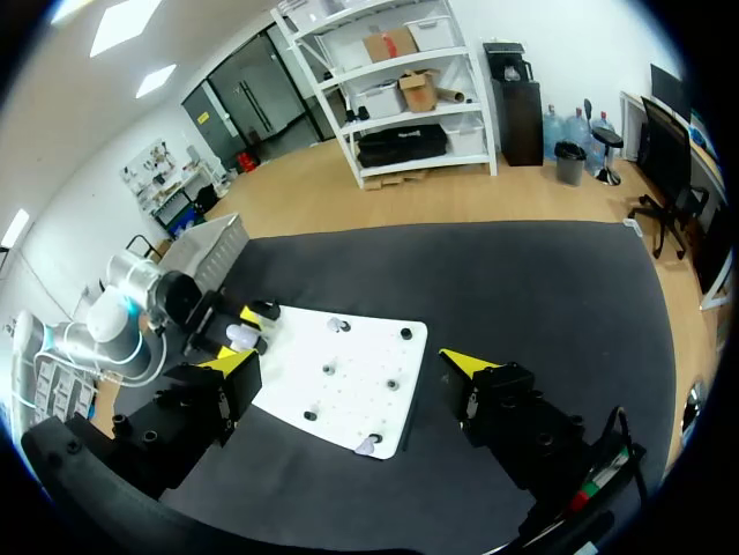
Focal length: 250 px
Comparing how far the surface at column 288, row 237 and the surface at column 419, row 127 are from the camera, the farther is the surface at column 419, row 127.
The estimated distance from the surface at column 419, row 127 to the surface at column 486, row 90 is 0.73 m.
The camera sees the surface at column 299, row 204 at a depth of 2.37 m.
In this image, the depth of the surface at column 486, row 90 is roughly 1.43 m.
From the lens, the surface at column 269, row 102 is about 3.34 m away.
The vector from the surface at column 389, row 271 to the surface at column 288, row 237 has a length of 0.28 m.
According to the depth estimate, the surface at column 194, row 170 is 3.91 m from the camera.
